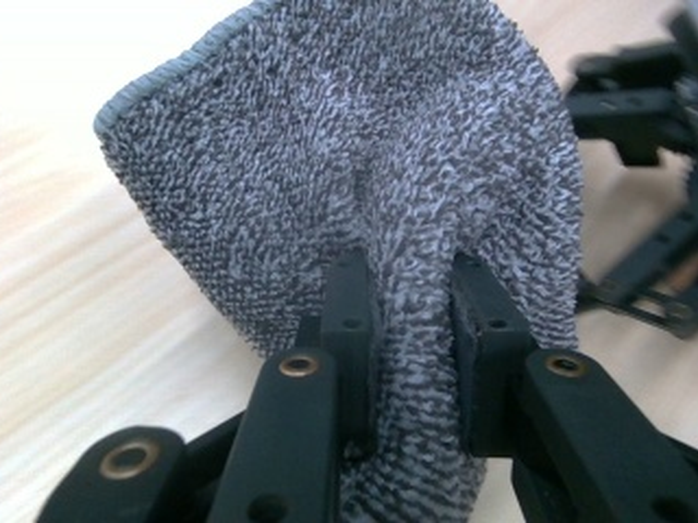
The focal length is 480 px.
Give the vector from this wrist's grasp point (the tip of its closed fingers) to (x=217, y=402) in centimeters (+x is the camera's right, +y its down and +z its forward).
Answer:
(-6.2, 4.6, 6.6)

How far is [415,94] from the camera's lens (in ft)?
0.339

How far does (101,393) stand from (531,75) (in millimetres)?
177

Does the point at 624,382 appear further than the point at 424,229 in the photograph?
Yes

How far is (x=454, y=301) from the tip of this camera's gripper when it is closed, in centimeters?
3.4

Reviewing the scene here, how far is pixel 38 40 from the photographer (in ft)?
0.871

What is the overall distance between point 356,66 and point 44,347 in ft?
0.537

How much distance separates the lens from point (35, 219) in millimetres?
212

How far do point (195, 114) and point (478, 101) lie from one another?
6.0cm

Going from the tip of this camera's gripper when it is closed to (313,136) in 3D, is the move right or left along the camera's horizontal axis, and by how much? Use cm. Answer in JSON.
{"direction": "left", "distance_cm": 2.0}

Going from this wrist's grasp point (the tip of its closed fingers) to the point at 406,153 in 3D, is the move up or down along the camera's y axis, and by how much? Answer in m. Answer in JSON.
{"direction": "up", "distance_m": 0.030}

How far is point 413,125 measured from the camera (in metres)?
0.101

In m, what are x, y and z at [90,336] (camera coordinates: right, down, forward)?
(-0.102, 0.030, 0.188)

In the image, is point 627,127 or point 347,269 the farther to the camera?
point 627,127

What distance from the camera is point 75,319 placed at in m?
0.191

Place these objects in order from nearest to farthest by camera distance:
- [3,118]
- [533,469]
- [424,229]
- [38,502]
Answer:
[533,469] < [424,229] < [38,502] < [3,118]

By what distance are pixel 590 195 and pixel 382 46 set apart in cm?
18.0

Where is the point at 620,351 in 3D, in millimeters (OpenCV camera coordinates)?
(117, 39, 199)

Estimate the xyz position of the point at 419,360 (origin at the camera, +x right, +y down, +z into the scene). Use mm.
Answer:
(12, 17, 80)

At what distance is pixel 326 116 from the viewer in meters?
0.105

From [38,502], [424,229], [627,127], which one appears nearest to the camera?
[424,229]

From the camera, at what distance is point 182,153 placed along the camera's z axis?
10.4 cm

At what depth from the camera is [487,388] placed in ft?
0.230

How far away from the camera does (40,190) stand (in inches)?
8.62

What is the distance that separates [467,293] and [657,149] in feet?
0.573

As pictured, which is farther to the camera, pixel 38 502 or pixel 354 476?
pixel 38 502

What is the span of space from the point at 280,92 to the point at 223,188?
0.024 metres
